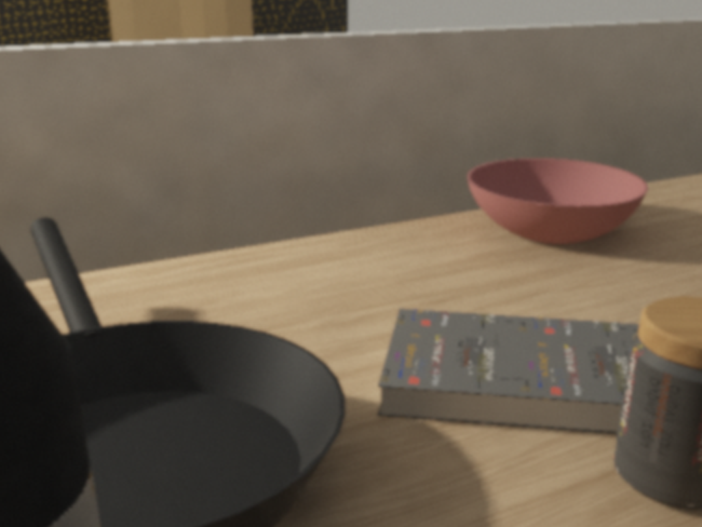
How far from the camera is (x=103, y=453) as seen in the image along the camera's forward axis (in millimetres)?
516

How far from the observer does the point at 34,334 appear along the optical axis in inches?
8.67

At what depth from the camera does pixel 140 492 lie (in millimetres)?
479

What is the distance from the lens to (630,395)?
0.469 metres

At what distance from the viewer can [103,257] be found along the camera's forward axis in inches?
39.26

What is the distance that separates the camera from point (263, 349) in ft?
1.885

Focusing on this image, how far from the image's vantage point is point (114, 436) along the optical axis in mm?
534

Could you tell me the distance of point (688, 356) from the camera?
0.433 meters

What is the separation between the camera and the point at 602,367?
1.890ft
